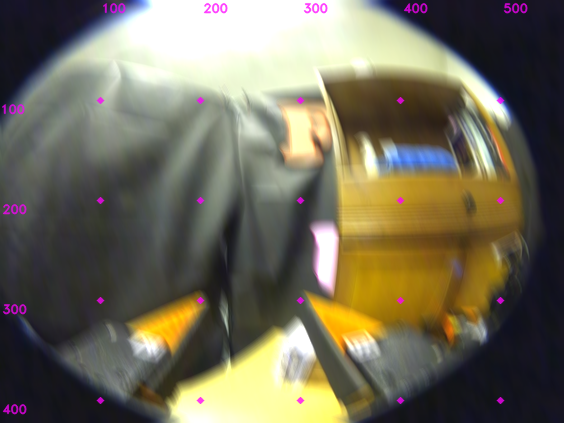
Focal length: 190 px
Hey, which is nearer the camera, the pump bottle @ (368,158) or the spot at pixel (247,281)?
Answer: the pump bottle @ (368,158)
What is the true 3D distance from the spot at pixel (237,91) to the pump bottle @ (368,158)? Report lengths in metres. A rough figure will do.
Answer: 0.90 m
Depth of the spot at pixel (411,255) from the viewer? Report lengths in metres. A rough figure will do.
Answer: 0.28 m
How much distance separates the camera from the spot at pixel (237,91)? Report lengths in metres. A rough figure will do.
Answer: 0.90 m
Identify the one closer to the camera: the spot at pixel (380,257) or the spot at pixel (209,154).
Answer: the spot at pixel (380,257)
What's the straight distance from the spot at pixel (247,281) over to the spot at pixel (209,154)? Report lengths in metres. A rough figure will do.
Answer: 0.55 m
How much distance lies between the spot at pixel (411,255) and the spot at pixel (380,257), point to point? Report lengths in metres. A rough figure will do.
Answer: 0.06 m
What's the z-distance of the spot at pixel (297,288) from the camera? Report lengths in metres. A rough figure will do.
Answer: 0.71 m
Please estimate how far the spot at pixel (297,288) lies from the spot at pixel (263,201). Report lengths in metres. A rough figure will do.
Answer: 0.42 m
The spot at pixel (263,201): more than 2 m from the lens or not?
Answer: no
